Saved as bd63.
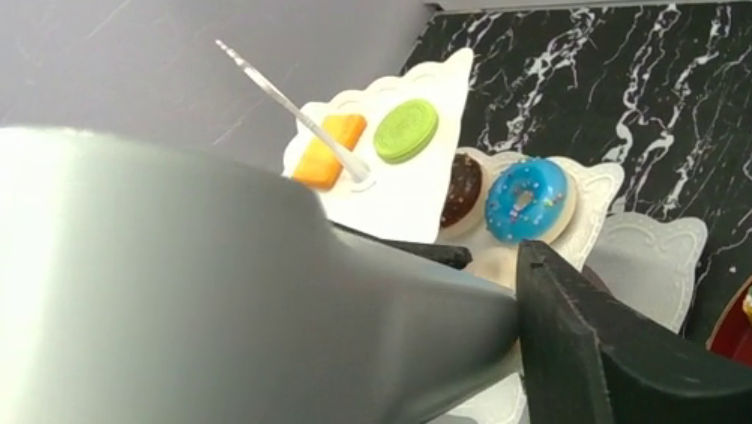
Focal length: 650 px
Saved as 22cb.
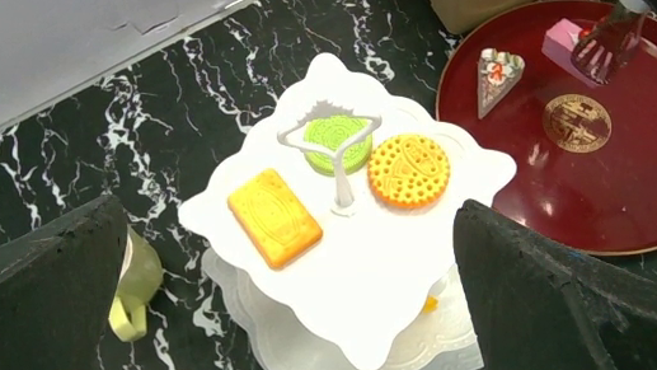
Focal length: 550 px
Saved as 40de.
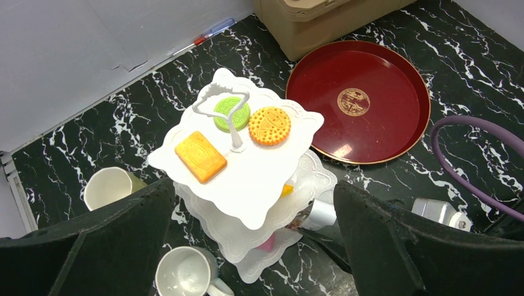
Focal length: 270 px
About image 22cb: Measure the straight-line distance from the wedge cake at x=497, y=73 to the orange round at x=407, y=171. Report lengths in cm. Roughly 32.5 cm.
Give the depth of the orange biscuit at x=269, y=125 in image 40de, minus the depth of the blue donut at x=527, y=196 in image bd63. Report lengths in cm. -15.0 cm.
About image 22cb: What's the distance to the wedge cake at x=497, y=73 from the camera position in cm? Roughly 59.4 cm.
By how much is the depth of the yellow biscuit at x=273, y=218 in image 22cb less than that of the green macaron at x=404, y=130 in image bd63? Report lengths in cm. 7.0 cm.
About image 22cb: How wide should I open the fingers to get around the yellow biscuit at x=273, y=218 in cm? Roughly 3.6 cm.
